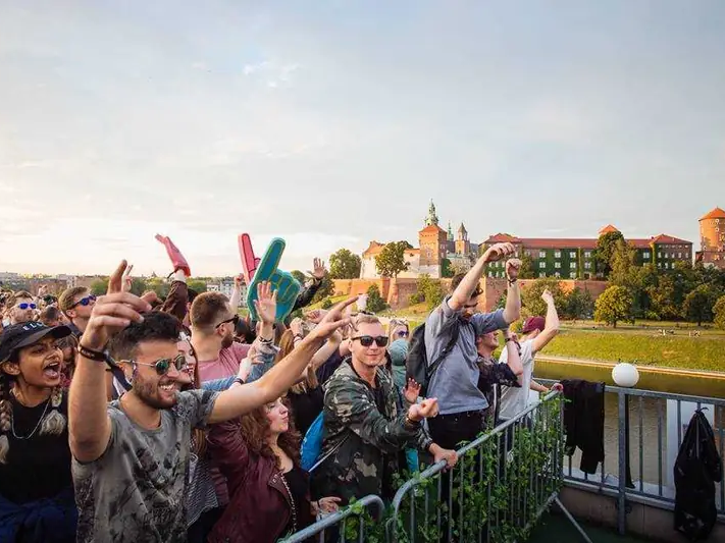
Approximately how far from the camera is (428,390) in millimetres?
3893

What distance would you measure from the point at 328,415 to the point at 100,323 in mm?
1703

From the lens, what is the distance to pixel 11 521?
2095 mm

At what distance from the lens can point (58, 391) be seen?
2.34 meters

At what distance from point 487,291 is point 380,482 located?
229ft

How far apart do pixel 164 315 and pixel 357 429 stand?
1.31 metres

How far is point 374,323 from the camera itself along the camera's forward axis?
3.00 metres

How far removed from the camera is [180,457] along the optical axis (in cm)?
194

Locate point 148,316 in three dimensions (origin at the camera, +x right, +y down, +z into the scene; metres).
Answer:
(-0.82, 0.17, 1.87)

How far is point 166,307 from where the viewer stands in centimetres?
398

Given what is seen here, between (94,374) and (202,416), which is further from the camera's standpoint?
(202,416)

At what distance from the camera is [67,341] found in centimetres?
261

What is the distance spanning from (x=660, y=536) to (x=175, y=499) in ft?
15.1

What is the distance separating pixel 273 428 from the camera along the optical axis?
2.56m

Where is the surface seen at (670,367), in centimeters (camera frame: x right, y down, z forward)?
(2172, 678, 3480)

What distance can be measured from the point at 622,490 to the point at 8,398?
5.09 meters

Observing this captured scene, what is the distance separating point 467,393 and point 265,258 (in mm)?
2214

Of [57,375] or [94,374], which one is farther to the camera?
[57,375]

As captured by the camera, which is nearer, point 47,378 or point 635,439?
point 47,378

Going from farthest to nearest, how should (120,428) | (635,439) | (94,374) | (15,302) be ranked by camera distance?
(635,439), (15,302), (120,428), (94,374)

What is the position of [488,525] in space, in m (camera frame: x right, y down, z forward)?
(0.89, 1.80, 3.48)

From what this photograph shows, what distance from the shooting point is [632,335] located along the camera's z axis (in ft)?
133

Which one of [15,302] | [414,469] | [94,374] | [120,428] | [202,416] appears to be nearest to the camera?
[94,374]
